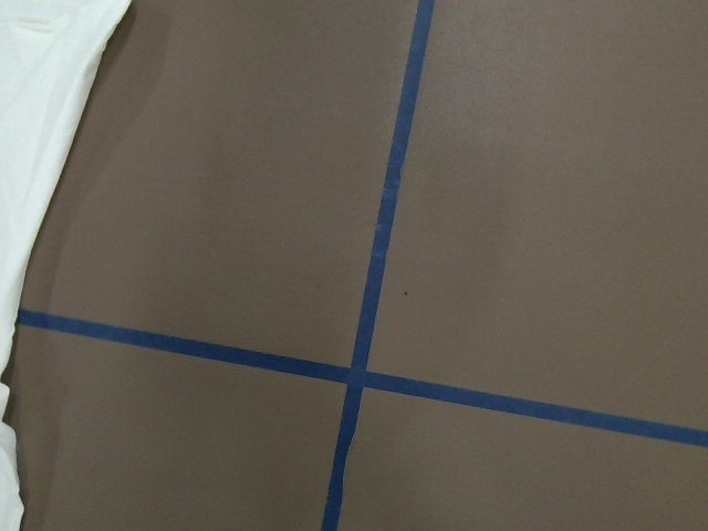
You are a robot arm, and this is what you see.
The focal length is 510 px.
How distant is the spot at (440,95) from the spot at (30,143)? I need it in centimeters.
~25.9 centimeters
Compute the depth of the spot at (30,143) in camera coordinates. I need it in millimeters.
~321 millimeters
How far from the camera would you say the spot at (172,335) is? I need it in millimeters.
~320 millimeters
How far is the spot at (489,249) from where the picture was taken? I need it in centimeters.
~31.6 centimeters
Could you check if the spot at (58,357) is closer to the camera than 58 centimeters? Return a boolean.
True
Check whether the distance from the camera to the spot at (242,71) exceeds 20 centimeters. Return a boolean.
True
